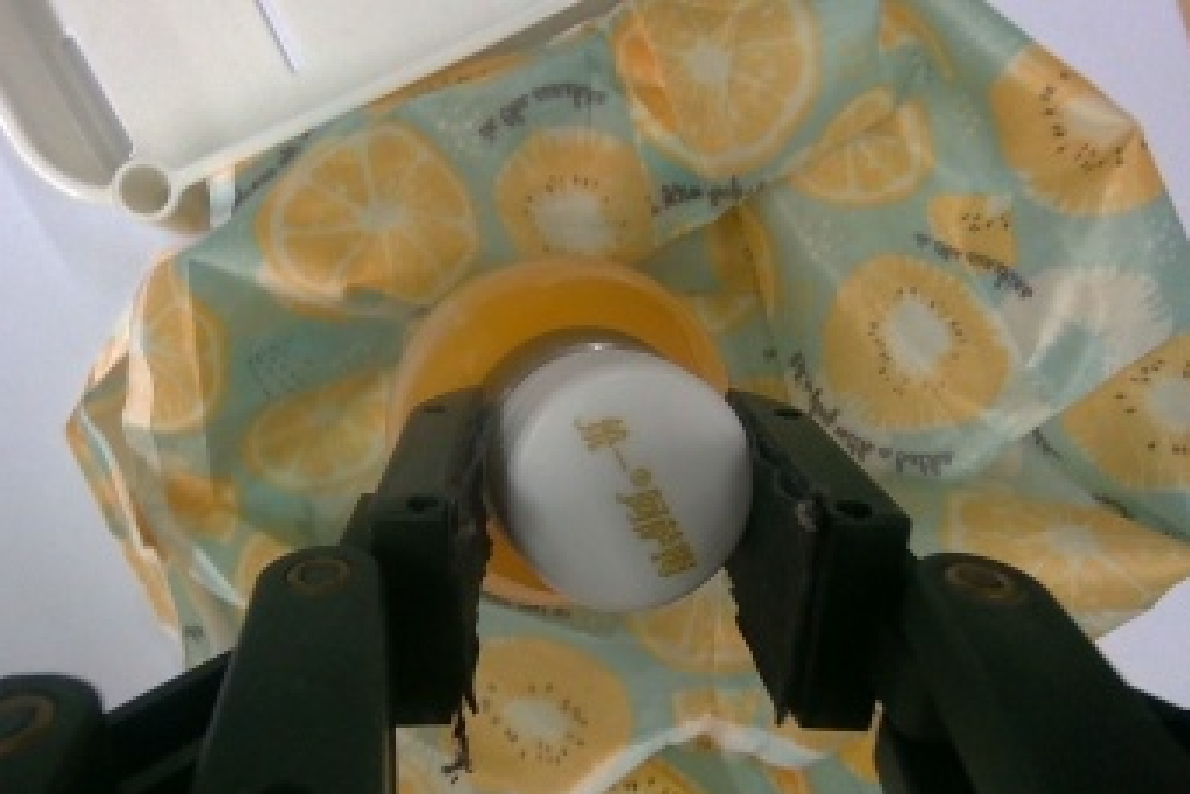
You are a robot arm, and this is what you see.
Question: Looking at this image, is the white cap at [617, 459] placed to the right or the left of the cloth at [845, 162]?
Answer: left

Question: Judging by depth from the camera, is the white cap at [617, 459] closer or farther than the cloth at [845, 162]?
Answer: closer

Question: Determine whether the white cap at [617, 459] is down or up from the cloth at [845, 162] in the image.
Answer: down

